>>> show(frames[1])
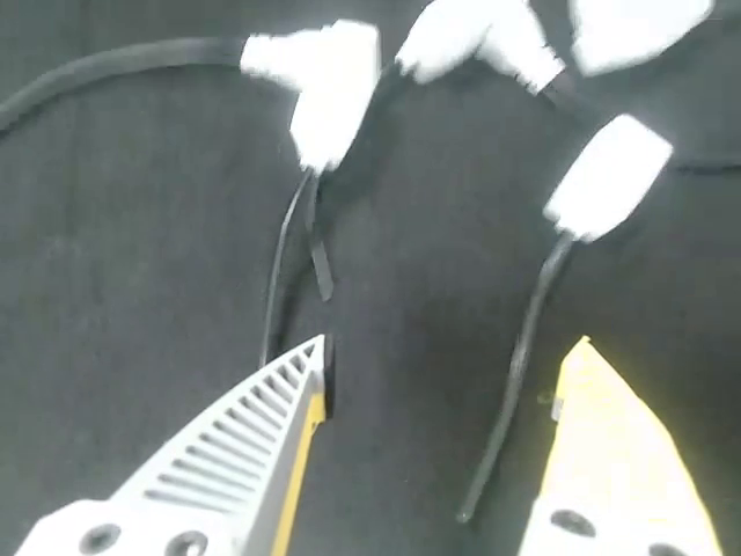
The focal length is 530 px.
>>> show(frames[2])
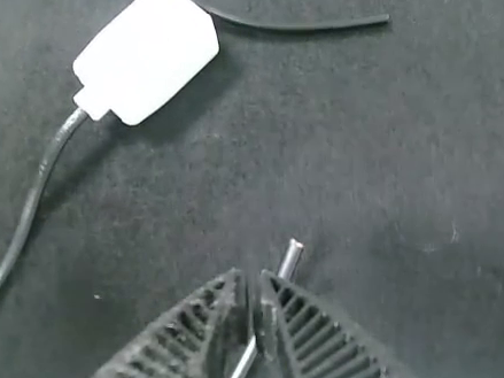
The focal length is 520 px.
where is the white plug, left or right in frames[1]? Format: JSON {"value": "right"}
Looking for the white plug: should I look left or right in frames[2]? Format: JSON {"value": "left"}
